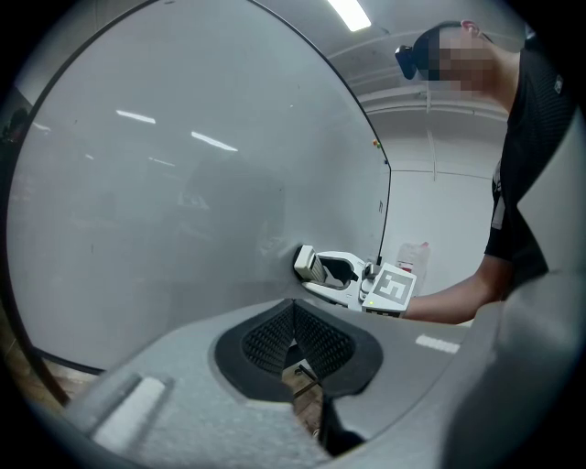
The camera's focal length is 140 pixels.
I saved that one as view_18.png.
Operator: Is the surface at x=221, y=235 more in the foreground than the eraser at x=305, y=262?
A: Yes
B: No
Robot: A
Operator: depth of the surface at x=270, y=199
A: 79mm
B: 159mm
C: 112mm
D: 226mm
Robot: D
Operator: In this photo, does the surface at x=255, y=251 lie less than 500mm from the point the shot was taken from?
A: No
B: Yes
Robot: B
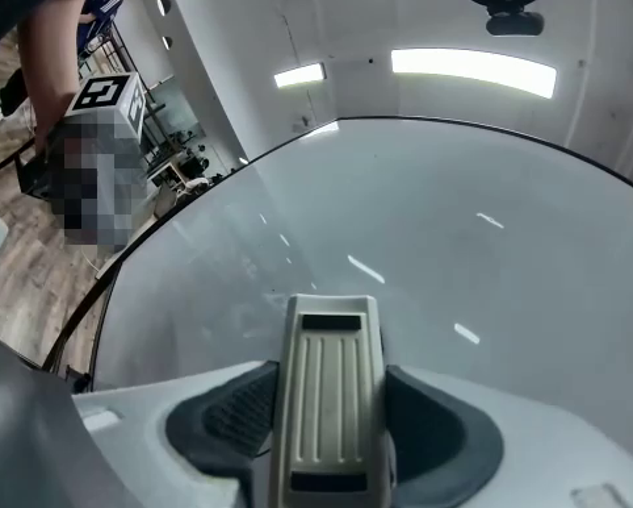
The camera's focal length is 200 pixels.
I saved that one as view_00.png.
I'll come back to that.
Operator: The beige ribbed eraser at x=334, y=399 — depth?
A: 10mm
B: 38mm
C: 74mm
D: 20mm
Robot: C
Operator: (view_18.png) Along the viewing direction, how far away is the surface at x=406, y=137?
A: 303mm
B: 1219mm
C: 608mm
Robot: B
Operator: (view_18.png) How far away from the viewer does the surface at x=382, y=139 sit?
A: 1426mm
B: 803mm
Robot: A
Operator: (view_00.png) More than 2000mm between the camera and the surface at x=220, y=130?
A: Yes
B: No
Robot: A
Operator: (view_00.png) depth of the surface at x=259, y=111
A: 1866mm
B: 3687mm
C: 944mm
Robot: B
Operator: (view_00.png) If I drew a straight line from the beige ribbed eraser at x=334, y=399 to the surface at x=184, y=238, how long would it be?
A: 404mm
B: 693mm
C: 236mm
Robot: A
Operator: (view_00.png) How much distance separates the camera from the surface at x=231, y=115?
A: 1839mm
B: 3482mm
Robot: B
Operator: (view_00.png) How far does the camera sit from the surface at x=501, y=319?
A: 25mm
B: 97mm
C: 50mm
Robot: B
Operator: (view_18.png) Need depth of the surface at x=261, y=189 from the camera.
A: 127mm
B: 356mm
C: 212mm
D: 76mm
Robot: C
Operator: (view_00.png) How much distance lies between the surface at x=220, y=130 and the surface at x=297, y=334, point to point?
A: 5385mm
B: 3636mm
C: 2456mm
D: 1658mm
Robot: A
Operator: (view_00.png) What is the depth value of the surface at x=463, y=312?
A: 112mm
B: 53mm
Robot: A
